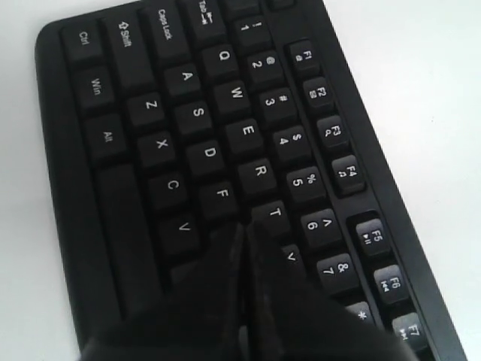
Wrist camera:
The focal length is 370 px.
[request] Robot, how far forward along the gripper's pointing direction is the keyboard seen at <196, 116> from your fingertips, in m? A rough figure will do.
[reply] 0.06 m
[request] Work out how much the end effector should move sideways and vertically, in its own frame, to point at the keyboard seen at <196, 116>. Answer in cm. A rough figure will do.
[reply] 2 cm left and 4 cm up
